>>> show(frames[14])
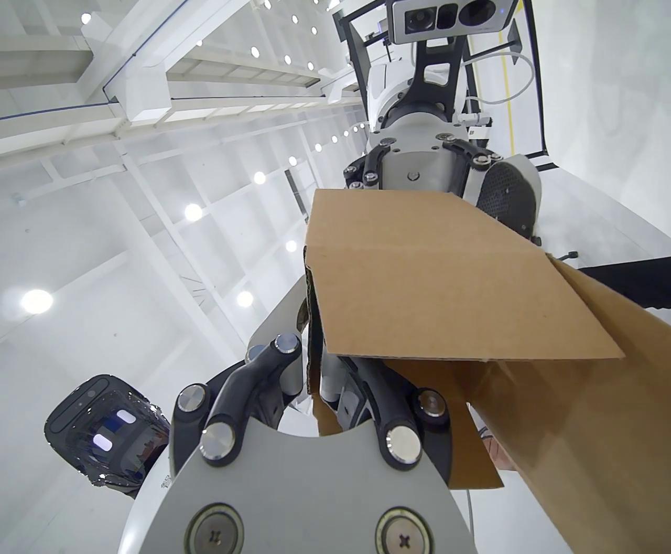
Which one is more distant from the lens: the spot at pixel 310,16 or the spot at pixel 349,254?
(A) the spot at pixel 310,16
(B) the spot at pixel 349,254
(A) the spot at pixel 310,16

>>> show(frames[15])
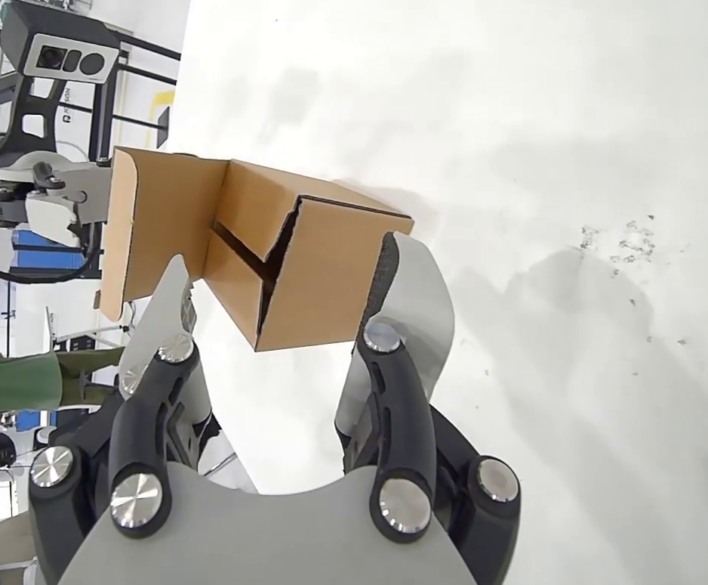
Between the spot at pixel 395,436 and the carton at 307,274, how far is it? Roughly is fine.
0.1m

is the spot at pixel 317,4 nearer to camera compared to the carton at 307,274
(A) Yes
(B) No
(B) No

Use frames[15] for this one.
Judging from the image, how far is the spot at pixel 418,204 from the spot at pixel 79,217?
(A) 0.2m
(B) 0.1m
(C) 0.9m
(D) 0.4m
(A) 0.2m

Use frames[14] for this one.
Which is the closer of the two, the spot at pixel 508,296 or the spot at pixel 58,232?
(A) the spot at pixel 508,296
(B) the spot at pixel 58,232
(A) the spot at pixel 508,296

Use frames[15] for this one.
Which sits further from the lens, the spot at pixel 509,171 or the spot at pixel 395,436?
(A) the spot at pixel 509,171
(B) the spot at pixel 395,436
(A) the spot at pixel 509,171

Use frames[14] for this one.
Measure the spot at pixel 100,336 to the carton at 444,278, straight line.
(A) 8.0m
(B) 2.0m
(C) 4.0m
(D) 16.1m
(C) 4.0m

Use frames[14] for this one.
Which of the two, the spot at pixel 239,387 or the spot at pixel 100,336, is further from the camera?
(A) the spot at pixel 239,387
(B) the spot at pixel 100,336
(B) the spot at pixel 100,336

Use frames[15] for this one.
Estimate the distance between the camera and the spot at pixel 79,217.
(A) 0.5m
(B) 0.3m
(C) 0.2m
(C) 0.2m

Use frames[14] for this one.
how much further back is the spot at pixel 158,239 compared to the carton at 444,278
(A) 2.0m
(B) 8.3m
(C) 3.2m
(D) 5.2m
(C) 3.2m

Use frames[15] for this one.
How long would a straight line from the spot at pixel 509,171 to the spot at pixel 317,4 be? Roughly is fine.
0.2m

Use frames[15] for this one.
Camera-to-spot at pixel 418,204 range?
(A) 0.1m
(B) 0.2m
(B) 0.2m

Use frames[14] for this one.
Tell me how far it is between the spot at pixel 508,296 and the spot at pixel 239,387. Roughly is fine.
0.1m

